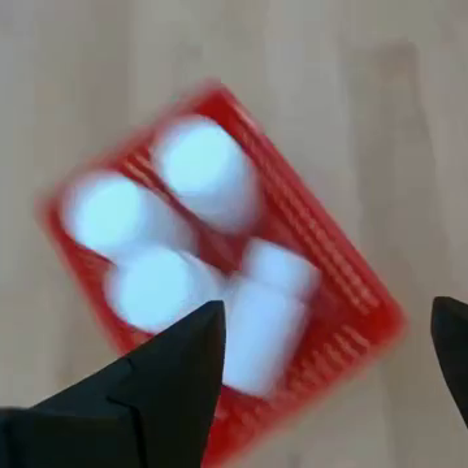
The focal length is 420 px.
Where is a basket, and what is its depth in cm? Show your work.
Position in the image: (355, 293)
Endpoints: (115, 344), (316, 198)
Size in the image = √((316 - 115)² + (344 - 198)²) = 248 px
Real size ≈ 11.5 cm
Depth = focal length · real size / size in the image = 420 · 11.5 / 248 = 19.5 cm
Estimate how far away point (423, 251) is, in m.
0.239
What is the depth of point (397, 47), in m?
0.268
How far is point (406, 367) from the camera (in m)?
0.227
